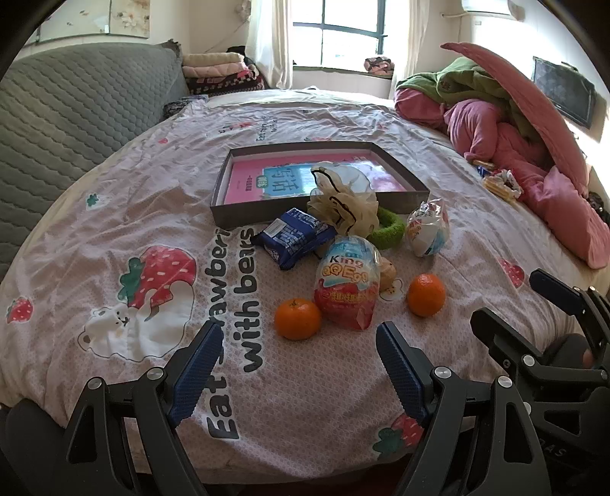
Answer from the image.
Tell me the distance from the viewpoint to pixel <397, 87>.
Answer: ~884 mm
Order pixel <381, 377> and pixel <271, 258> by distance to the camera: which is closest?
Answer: pixel <381, 377>
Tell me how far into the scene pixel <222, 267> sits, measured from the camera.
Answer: ~234 mm
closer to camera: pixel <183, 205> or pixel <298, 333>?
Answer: pixel <298, 333>
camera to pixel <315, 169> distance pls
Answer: ~239 mm
